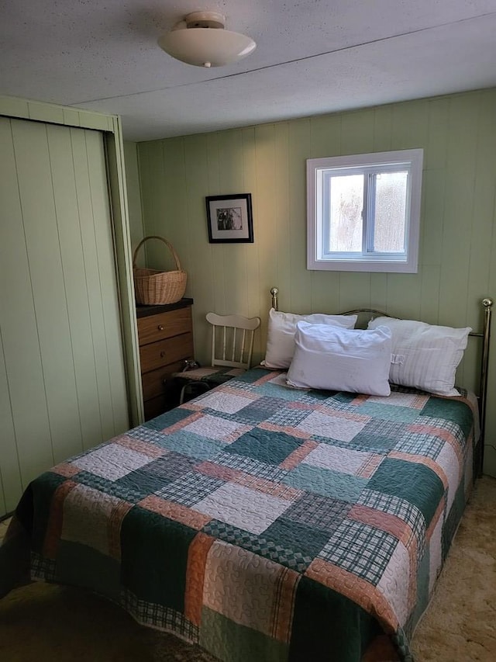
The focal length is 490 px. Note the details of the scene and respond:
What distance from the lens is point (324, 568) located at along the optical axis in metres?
1.41

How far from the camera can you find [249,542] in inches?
60.2

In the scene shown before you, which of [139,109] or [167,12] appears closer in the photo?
[167,12]

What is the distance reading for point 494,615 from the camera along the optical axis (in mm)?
1917

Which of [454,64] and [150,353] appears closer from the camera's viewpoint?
[454,64]

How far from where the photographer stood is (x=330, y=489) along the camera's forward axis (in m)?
1.81

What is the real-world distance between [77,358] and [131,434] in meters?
0.79

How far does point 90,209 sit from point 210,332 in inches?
53.0

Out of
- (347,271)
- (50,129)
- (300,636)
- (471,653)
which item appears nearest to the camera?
(300,636)

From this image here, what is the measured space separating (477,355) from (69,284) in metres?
2.38

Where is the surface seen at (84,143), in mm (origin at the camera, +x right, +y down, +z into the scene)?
(-937, -1073, 2812)

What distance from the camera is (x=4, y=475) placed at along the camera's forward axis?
259 cm

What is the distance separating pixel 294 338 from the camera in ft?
9.81

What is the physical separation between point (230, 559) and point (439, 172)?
231 cm

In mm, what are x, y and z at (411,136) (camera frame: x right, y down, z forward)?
(928, -1106, 2785)

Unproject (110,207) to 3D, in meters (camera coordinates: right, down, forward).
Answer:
(-0.84, -0.75, 3.00)

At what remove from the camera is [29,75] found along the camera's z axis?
2051 millimetres

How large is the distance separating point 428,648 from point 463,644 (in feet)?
0.43

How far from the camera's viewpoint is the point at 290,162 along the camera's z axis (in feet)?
10.5

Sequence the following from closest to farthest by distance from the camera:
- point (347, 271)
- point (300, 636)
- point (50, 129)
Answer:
point (300, 636) < point (50, 129) < point (347, 271)

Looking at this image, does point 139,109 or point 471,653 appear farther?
point 139,109

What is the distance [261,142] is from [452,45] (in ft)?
5.30

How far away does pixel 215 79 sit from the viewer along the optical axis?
2182 mm
